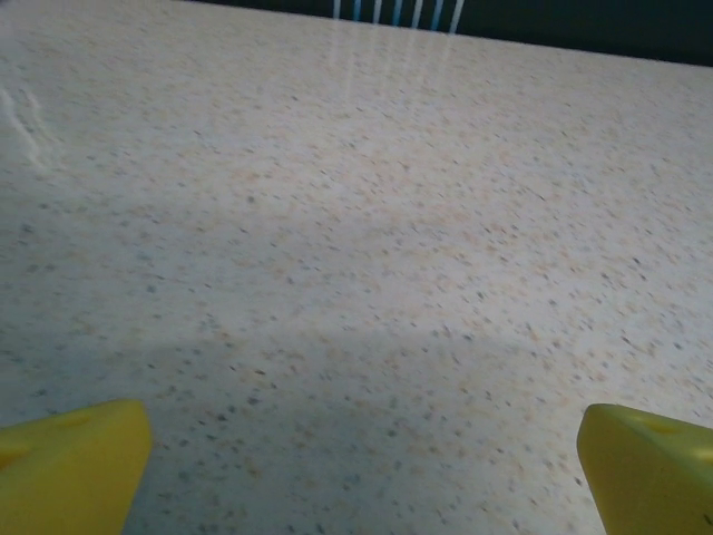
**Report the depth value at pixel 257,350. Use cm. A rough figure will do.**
18 centimetres

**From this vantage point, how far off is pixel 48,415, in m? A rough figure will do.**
0.15 metres

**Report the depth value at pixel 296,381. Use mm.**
169 millimetres

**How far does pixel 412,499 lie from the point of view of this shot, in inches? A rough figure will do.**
6 inches

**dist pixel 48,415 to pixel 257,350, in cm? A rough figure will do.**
7 centimetres

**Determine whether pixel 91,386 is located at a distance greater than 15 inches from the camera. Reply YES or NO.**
NO

